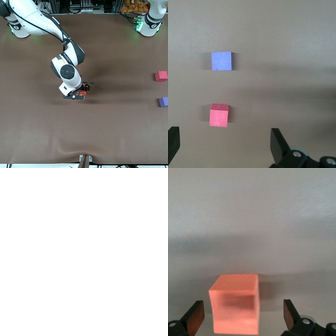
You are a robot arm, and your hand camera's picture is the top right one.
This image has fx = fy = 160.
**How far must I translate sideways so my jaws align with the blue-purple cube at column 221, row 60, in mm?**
left by 34 millimeters

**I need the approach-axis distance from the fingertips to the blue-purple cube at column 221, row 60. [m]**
0.331 meters

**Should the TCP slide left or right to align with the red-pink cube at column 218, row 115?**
left

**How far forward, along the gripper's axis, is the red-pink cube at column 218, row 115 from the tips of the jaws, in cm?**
34.8 centimeters

